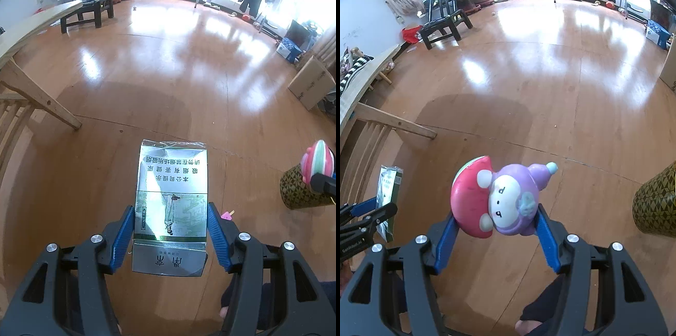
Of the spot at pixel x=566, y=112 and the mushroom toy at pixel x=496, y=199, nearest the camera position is the mushroom toy at pixel x=496, y=199.
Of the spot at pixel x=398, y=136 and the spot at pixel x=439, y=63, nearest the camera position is the spot at pixel x=398, y=136.
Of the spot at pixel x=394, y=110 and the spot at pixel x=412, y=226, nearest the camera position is the spot at pixel x=412, y=226.
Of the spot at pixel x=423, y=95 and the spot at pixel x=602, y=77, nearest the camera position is the spot at pixel x=602, y=77.
